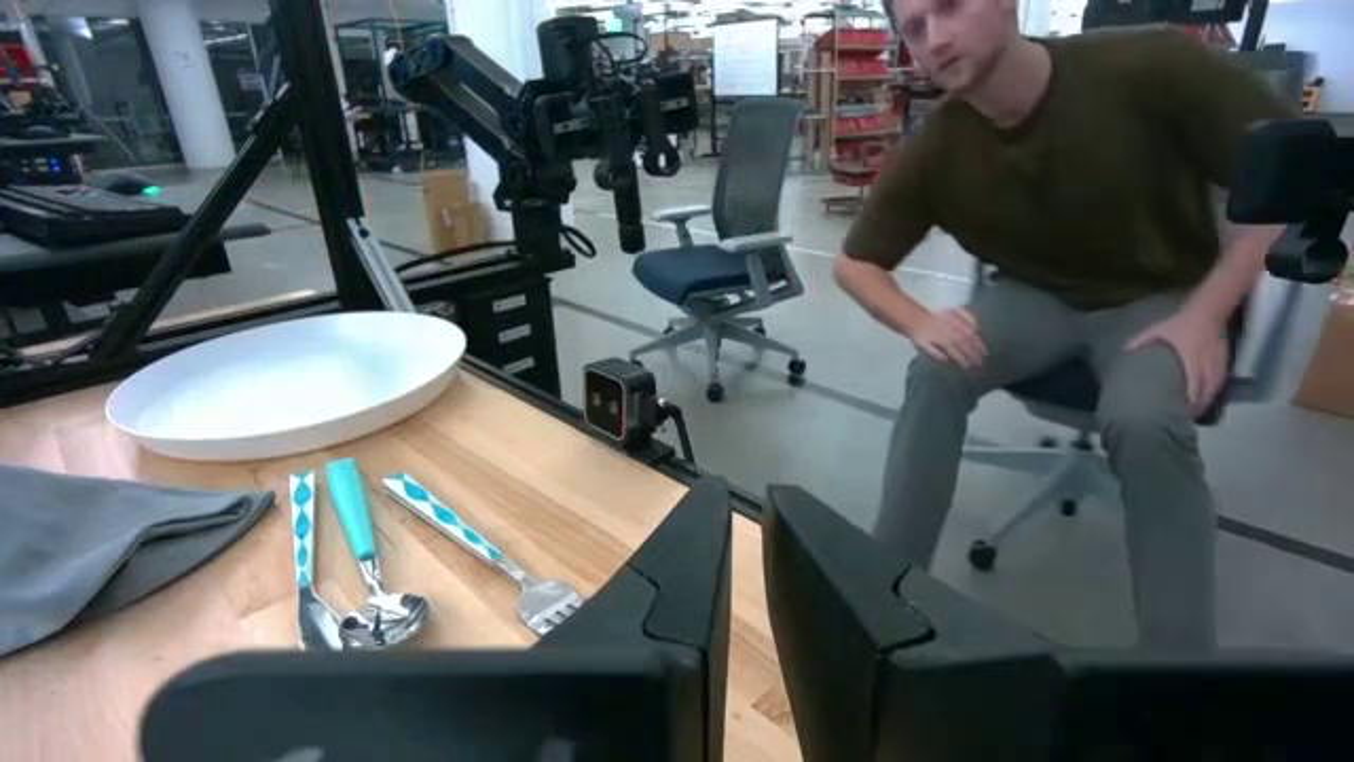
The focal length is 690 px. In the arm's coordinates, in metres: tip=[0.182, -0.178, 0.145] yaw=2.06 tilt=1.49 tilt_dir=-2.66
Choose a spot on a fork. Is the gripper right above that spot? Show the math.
Fork: pixel (546, 602)
Spot straight below the gripper: below the image
Error right in the image ≈ -0.078 m
Error up in the image ≈ 0.164 m
Image right, in the arm's axes = (cos(yaw), sin(yaw)) = (cos(2.06), sin(2.06)) = (-0.470, 0.883)
Image up, in the arm's axes = (-sin(yaw), cos(yaw)) = (-0.883, -0.470)
Move = error right * image right + error up * image up = -0.078 * (-0.470, 0.883) + 0.164 * (-0.883, -0.470) = (-0.108, -0.146) m
New position = tip + move = (0.182, -0.178) + (-0.108, -0.146) = (0.074, -0.324) m
Length of the move = sqrt((-0.108)^2 + (-0.146)^2) = 0.182 m
Lined up (within 0.02 m)? 0.182 >= 0.02, so no
